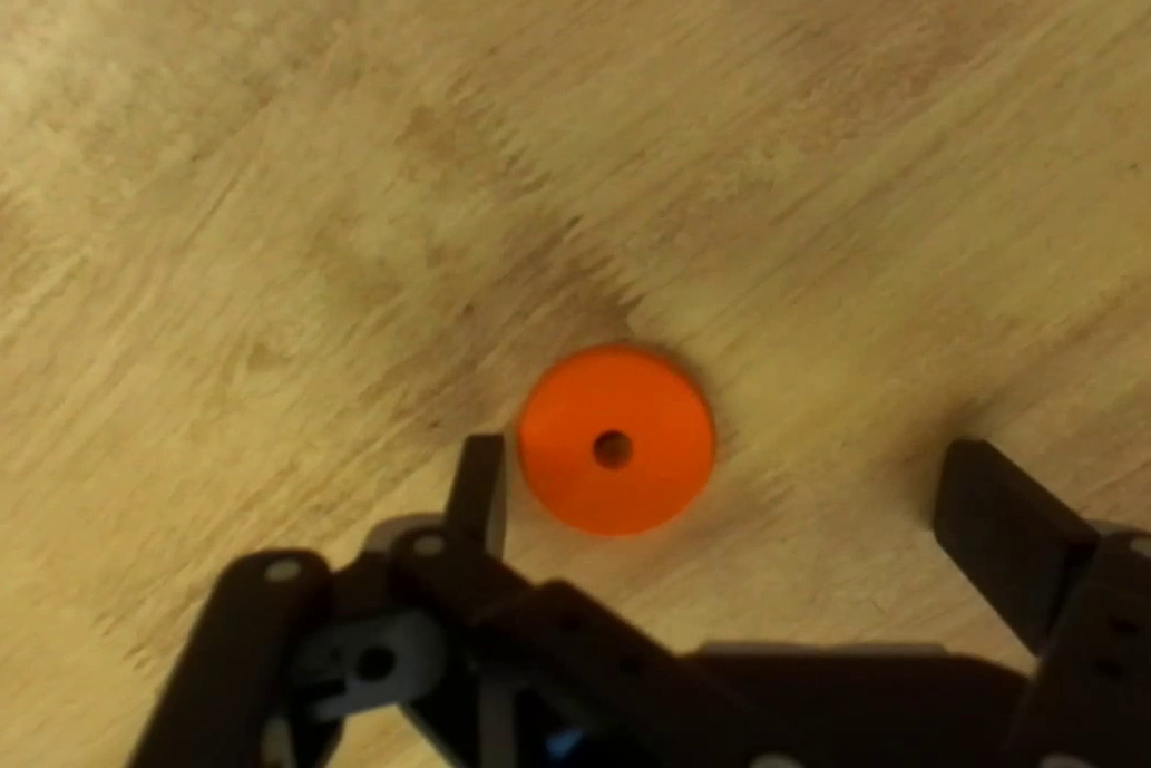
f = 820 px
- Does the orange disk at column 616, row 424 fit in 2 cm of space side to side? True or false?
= false
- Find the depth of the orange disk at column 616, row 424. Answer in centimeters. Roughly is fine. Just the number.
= 15
